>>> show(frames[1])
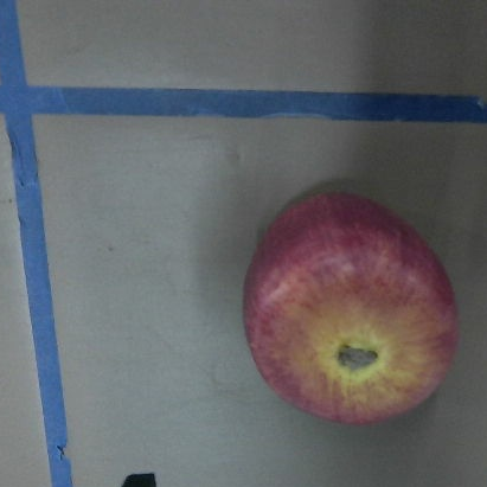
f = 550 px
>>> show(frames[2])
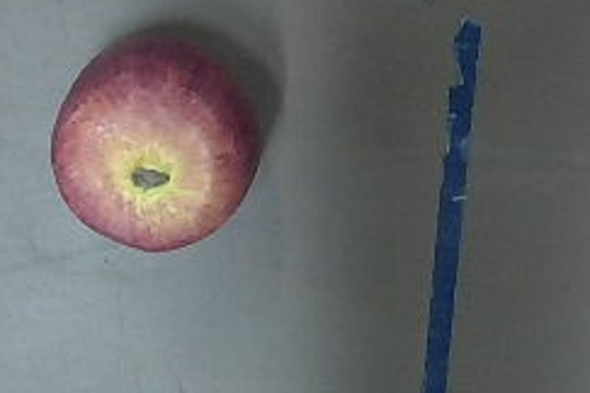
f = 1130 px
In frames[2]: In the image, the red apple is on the left.
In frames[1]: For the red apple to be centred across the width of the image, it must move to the left.
